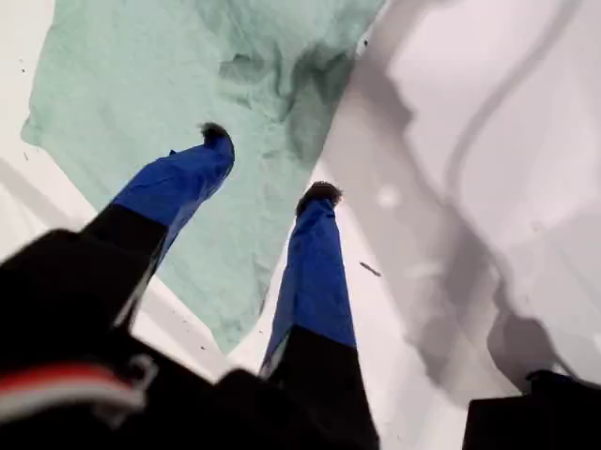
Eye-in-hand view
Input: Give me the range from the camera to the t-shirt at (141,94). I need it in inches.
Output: 12.8
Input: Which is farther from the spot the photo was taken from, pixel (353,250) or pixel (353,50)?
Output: pixel (353,250)
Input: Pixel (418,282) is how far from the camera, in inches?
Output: 10.9
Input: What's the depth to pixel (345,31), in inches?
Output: 9.5
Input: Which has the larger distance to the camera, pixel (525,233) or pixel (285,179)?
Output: pixel (285,179)
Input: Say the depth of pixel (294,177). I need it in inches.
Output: 11.5
